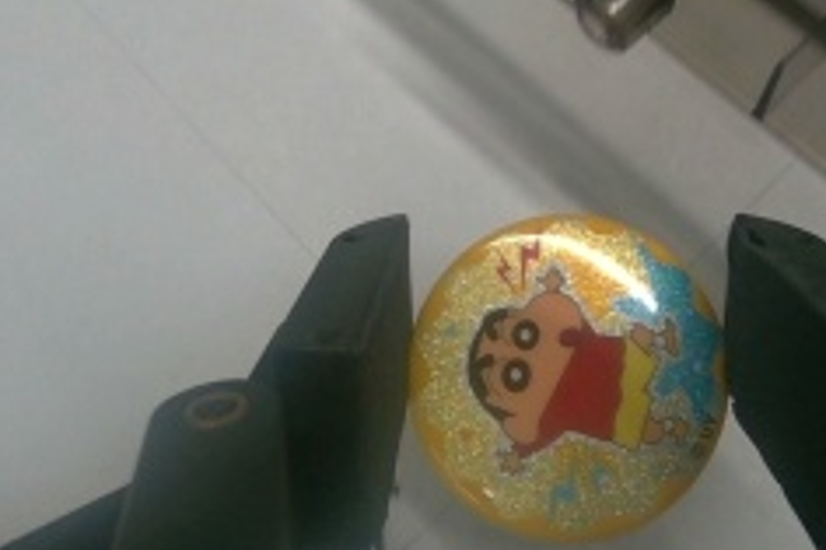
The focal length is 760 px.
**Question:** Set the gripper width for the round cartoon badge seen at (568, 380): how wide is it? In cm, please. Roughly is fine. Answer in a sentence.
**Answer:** Width-wise, the round cartoon badge seen at (568, 380) comes in at 4 centimetres.

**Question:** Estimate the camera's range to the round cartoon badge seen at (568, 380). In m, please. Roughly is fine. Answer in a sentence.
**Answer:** The depth of the round cartoon badge seen at (568, 380) is 0.09 metres.

